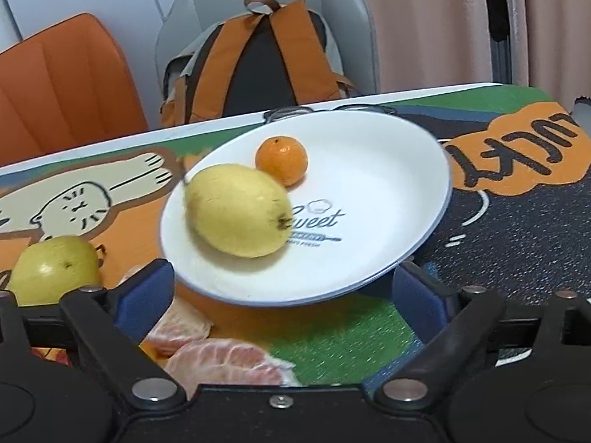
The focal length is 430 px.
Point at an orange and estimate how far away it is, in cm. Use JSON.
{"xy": [280, 156], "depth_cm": 33.4}
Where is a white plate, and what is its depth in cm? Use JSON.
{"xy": [372, 195], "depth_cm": 31.4}
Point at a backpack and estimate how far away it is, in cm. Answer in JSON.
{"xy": [254, 61], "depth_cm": 72.5}
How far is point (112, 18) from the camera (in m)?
1.060
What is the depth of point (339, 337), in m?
0.227
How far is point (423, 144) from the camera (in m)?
0.298
